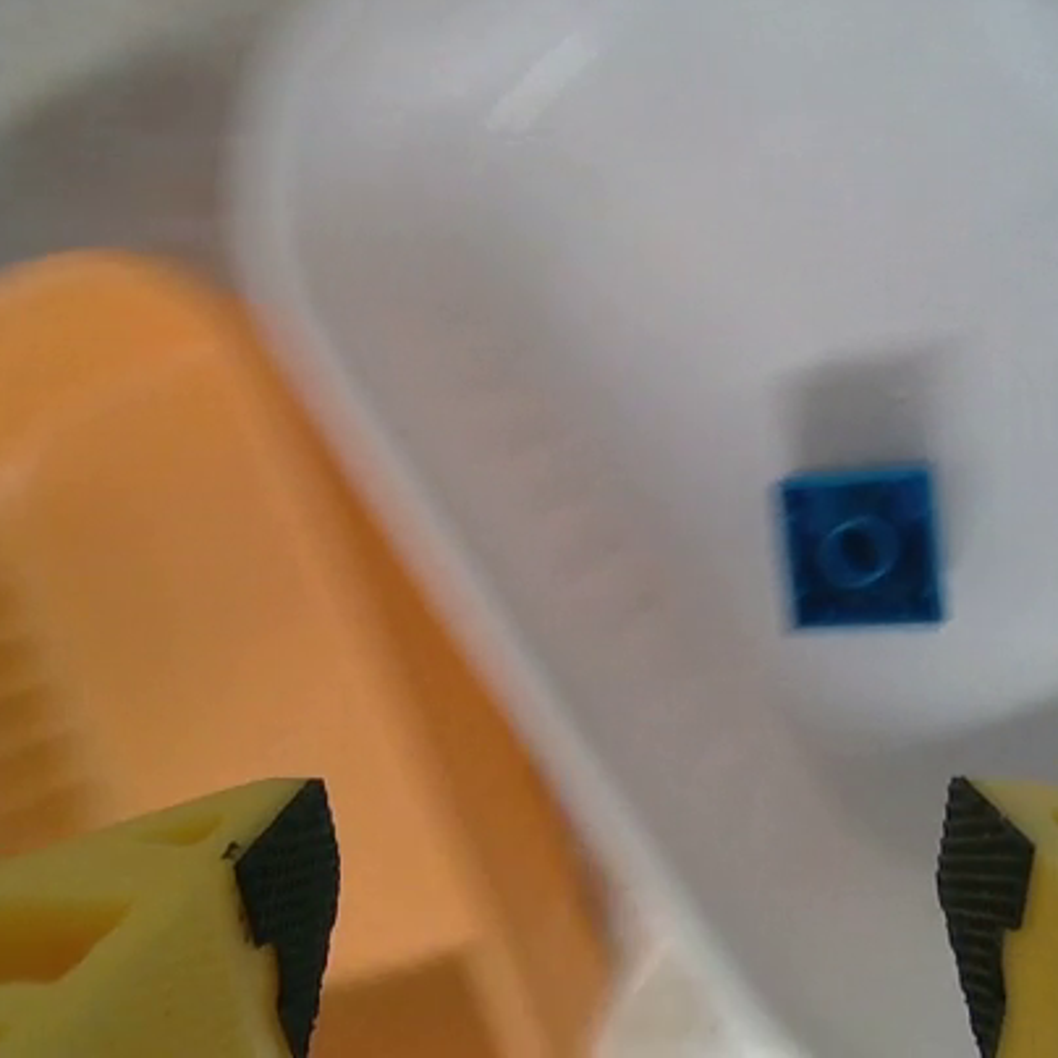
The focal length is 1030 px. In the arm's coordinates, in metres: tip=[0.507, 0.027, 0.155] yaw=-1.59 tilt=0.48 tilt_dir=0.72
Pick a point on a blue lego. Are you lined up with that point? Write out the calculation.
Blue lego: pixel (862, 548)
Going straight down, the gripper lands at: (837, 552)
Gap right in the picture ≈ 0.005 m
Gap up in the picture ≈ 0.000 m
Picture right, in the arm's axes = (cos(yaw), sin(yaw)) = (cos(-1.59), sin(-1.59)) = (-0.019, -1.000)
Picture up, in the arm's axes = (-sin(yaw), cos(yaw)) = (1.000, -0.019)
Move = gap right * picture right + gap up * picture up = 0.005 * (-0.019, -1.000) + 0.000 * (1.000, -0.019) = (0.000, -0.005) m
Goal = tip + move = (0.507, 0.027) + (0.000, -0.005) = (0.507, 0.022) m
Distance to move = sqrt(0.000^2 + (-0.005)^2) = 0.005 m
Lined up (within 0.02 m)? 0.005 < 0.02, so yes
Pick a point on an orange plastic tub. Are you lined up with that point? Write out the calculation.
Orange plastic tub: pixel (100, 598)
Going straight down, the gripper lands at: (837, 552)
Gap right in the picture ≈ -0.214 m
Gap up in the picture ≈ -0.032 m
Picture right, in the arm's axes = (cos(yaw), sin(yaw)) = (cos(-1.59), sin(-1.59)) = (-0.019, -1.000)
Picture up, in the arm's axes = (-sin(yaw), cos(yaw)) = (1.000, -0.019)
Move = gap right * picture right + gap up * picture up = -0.214 * (-0.019, -1.000) + (-0.032) * (1.000, -0.019) = (-0.028, 0.215) m
Goal = tip + move = (0.507, 0.027) + (-0.028, 0.215) = (0.479, 0.242) m
Distance to move = sqrt((-0.028)^2 + 0.215^2) = 0.217 m
Lined up (within 0.02 m)? 0.217 >= 0.02, so no
